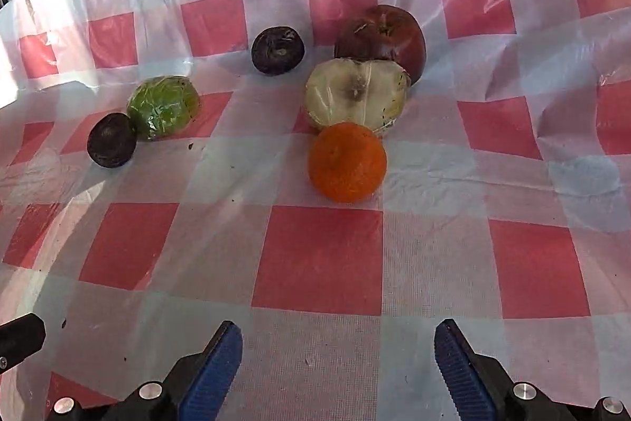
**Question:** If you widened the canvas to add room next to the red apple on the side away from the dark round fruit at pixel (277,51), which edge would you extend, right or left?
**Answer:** right

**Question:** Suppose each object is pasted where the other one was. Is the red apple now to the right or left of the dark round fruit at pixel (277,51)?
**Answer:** left

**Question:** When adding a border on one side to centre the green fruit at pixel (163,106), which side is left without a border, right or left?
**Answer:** right

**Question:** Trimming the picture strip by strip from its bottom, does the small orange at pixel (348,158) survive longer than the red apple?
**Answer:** no

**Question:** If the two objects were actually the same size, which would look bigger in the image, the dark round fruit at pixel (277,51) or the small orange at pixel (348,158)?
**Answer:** the small orange

